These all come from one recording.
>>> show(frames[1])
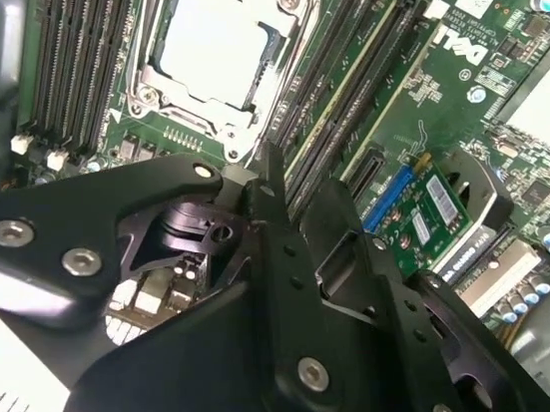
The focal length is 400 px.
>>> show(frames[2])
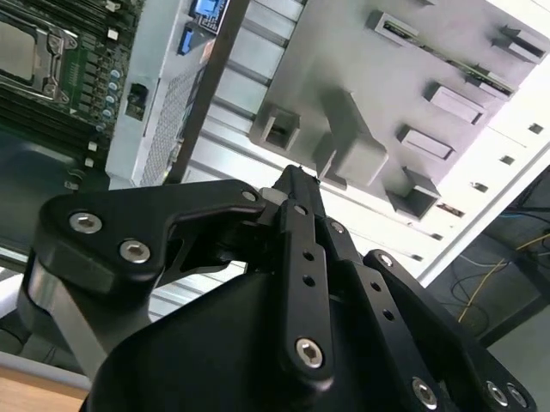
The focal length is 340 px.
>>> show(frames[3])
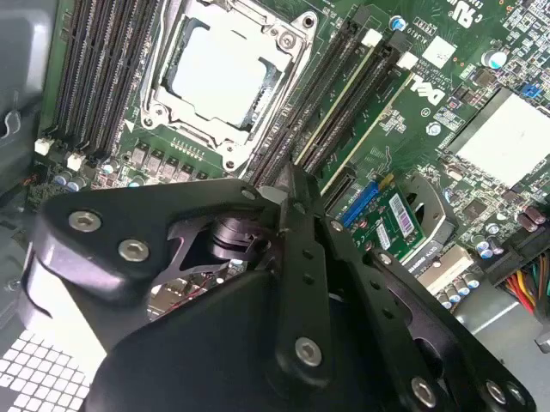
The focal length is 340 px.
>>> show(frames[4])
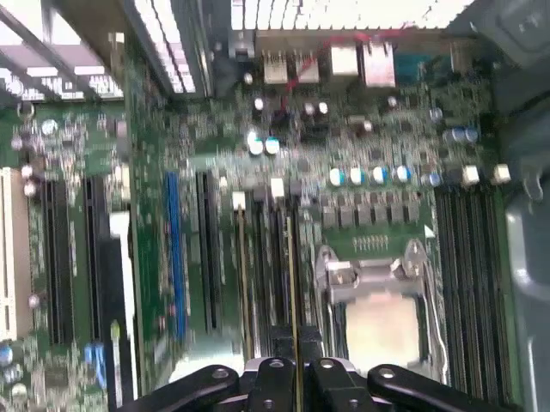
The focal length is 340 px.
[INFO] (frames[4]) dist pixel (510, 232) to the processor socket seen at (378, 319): 105mm
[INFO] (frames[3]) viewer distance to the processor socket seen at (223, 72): 183mm
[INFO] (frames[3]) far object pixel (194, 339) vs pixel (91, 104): pixel (91, 104)
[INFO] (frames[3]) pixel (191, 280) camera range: 262mm
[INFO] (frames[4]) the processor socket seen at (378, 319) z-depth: 197mm
